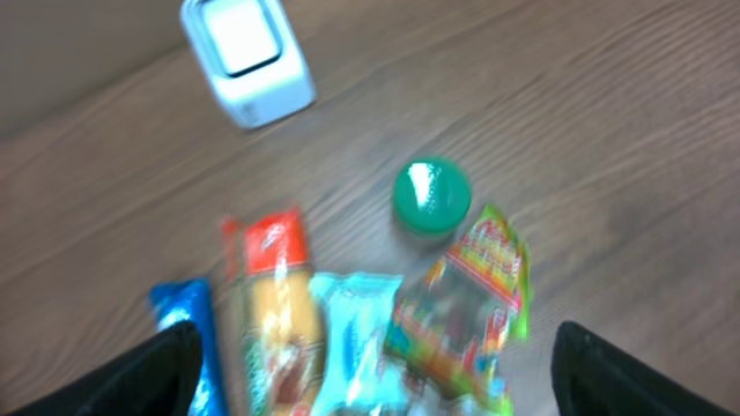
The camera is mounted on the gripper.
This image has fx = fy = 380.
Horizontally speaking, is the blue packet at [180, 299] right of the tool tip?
No
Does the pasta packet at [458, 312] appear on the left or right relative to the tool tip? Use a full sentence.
To grasp the pasta packet at [458, 312], the jaws have to slide right.
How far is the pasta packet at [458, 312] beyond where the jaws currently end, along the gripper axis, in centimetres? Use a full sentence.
The axial distance from the jaws to the pasta packet at [458, 312] is 18.1 cm.
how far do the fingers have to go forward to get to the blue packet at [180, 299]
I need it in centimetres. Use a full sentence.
The axial distance from the jaws to the blue packet at [180, 299] is 20.9 cm.
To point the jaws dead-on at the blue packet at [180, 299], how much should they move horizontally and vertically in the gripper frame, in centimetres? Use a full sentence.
Move the gripper 18.0 cm to the left and 16.1 cm down.
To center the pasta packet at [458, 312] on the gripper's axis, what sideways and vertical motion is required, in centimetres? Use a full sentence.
The gripper should go 7.6 cm to the right and 15.1 cm down.
